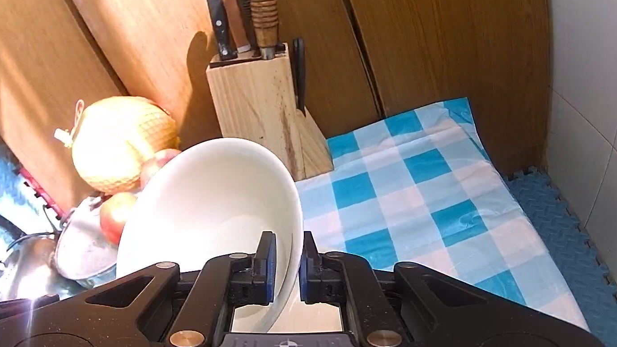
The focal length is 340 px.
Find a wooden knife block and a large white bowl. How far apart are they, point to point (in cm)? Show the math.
Wooden knife block: at (252, 94), depth ≈ 43.7 cm
Large white bowl: at (212, 201), depth ≈ 17.9 cm
Offset in the image plane ≈ 11.3 cm
Depth offset = 43.7 - 17.9 = 25.8 cm
Distance = √(offset in the image plane² + depth offset²) = √(11.3² + 25.8²) = 28.2 cm
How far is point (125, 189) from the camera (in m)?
0.443
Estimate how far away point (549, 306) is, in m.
0.227
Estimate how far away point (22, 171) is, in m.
0.710
